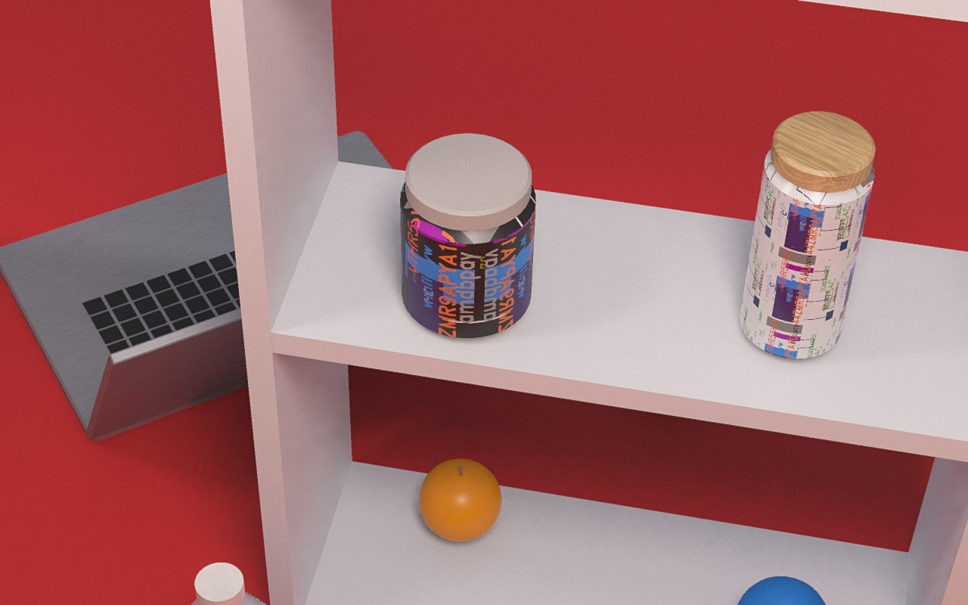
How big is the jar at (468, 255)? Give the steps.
True size: about 12.0 cm
Endpoints: (468, 134), (468, 337)
Size in pixels = 337 - 134 = 203 px
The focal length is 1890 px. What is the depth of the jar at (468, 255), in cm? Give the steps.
Distance from the camera = focal length * true size / size in pixels = 1890 * 12.0 / 203 = 111.7 cm
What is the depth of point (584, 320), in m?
1.146
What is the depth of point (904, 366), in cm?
112.3
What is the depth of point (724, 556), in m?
1.399
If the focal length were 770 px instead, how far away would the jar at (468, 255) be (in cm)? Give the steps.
Distance from the camera = focal length * true size / size in pixels = 770 * 12.0 / 203 = 45.5 cm
